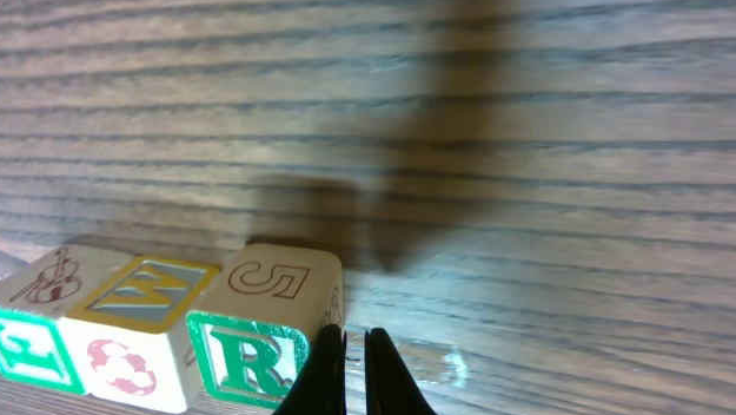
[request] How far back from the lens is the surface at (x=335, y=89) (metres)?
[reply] 0.088 metres
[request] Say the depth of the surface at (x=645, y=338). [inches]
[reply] 4.0 inches
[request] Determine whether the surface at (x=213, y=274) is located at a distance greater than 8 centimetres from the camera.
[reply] Yes
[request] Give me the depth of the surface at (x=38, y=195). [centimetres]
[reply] 12.1 centimetres
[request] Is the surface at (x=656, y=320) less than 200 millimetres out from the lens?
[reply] Yes
